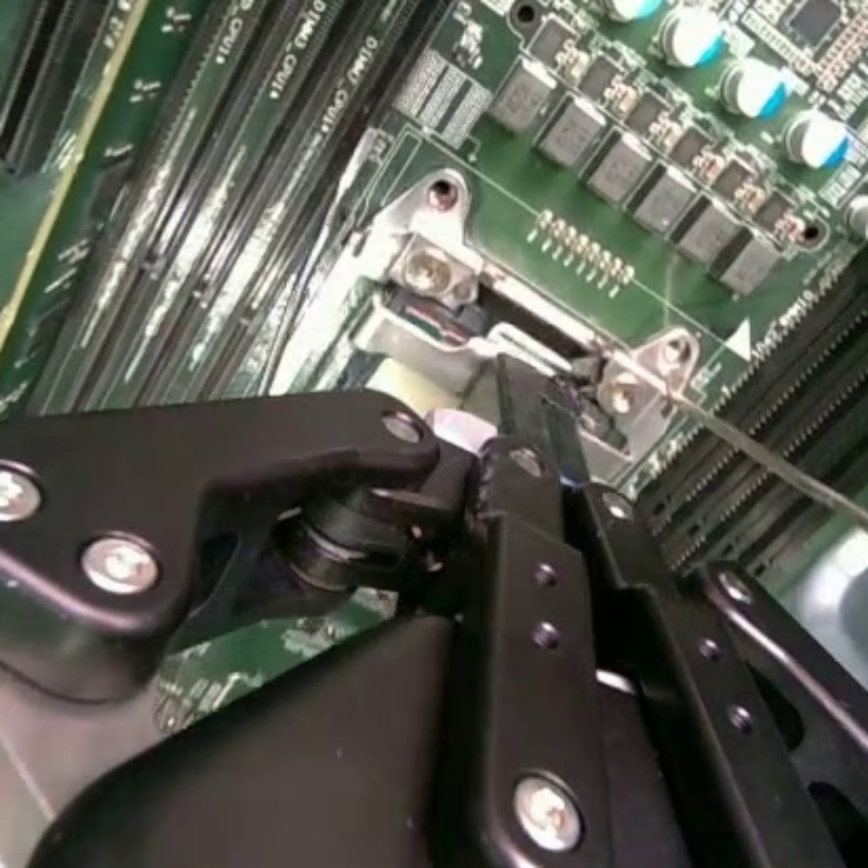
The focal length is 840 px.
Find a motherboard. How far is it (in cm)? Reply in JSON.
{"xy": [812, 186], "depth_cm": 15.1}
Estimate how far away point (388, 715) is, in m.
0.073
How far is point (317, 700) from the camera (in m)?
0.071
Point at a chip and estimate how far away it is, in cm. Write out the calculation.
Location: (666, 201)
Opposite edges: (648, 225), (683, 176)
Span in pixels = sqrt((683 - 648)**2 + (225 - 176)**2) = 60 px
Real span ~ 1.0 cm
Distance = focal length * real span / span in pixels = 840 * 1.0 / 60 = 14.0 cm
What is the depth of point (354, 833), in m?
0.061
